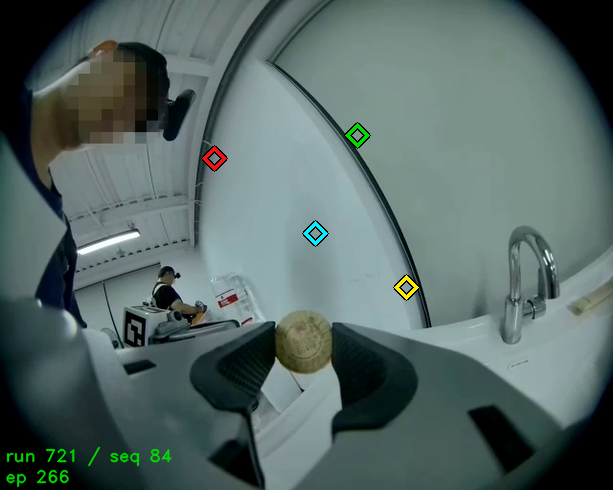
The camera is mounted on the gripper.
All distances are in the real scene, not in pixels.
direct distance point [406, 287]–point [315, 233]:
33.7cm.
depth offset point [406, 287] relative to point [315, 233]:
-11.8cm.
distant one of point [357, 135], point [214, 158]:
Point [214, 158].
